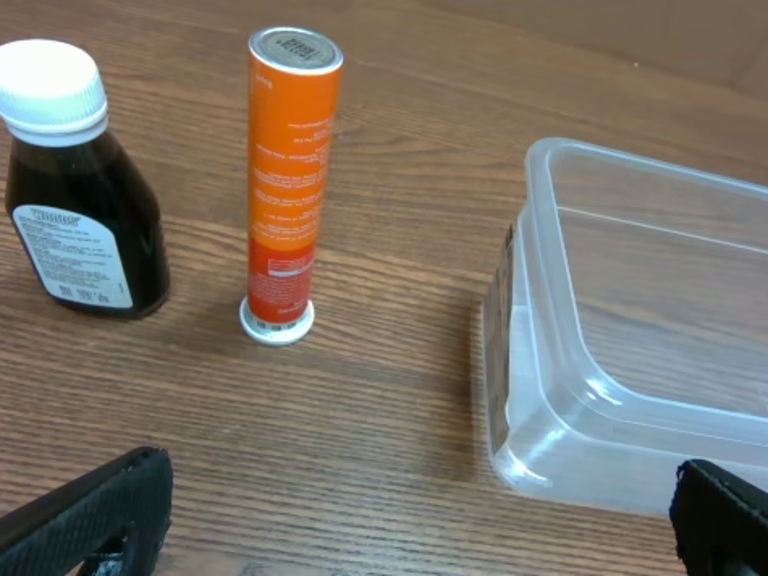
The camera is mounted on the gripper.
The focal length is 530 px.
Decreasing the gripper's distance from the white cap @ (42, 80) requires a lateral move to the left.
Gripper direction (vertical, image) to get closer to the dark brown bottle: up.
To reach the container @ (295, 57), the white cap @ (42, 80) would have to move horizontally in the image, toward the right.
Vertical direction in the photo, the dark brown bottle to the container @ (295, 57): up.
The dark brown bottle lies, in relation to the container @ (295, 57), on the left side of it in the image.
In image terms, the vertical direction the white cap @ (42, 80) must move to reach the dark brown bottle is down.
